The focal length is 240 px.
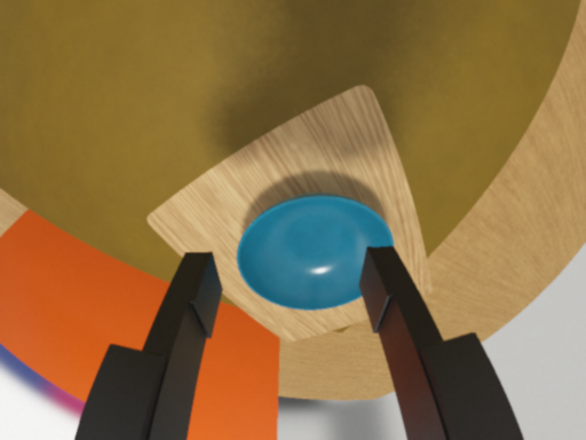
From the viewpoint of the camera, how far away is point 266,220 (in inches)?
9.69

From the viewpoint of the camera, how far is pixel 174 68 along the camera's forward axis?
0.171 m

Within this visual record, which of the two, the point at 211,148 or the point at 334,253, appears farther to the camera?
the point at 334,253

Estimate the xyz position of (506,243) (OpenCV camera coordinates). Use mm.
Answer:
(1931, 212, 1578)

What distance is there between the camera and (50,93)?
0.158 meters

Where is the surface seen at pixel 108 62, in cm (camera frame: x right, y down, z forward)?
(-18.7, -15.9, 15.6)

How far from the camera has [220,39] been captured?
0.160m

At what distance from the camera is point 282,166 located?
0.761 feet

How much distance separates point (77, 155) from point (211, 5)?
0.776 feet

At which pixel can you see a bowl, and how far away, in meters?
(310, 250), 0.290 meters

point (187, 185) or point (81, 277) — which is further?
point (81, 277)

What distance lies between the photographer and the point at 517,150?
3.575 ft

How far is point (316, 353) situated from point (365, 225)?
9.075 feet

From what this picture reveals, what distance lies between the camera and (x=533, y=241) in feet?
5.195

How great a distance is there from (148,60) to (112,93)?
0.182ft

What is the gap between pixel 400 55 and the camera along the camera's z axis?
166mm

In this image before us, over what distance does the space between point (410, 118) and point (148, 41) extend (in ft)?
0.855
